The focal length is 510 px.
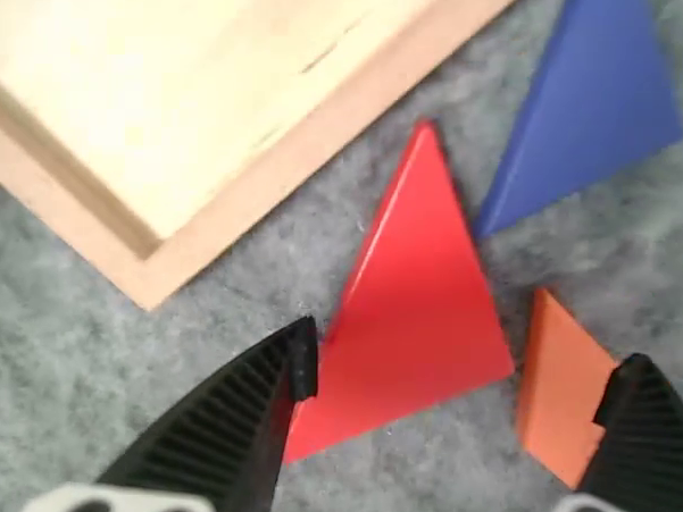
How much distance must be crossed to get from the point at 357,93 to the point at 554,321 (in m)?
0.073

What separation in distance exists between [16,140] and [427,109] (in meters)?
0.088

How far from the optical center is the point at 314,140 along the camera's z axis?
0.357ft

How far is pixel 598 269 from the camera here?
126mm

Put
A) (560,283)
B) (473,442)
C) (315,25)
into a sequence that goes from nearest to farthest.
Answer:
(315,25)
(560,283)
(473,442)

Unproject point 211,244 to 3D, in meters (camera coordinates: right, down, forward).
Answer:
(-0.029, -0.003, 0.116)

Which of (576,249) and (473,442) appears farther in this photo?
(473,442)

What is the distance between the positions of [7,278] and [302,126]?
8.4 cm

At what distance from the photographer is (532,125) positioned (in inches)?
4.31

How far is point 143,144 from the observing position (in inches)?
4.55

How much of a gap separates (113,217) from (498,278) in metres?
0.093

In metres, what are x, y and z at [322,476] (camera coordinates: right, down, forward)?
(-0.006, 0.065, 0.153)

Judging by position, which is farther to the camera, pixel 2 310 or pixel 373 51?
pixel 2 310

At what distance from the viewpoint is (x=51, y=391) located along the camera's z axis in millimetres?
142

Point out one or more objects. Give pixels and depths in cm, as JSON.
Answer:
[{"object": "dark blue triangle", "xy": [593, 108], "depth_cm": 10.8}, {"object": "red triangle", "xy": [417, 311], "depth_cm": 12.3}]

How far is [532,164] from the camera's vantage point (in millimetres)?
112

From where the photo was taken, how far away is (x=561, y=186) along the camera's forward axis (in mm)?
114

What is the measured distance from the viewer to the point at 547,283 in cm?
13.0
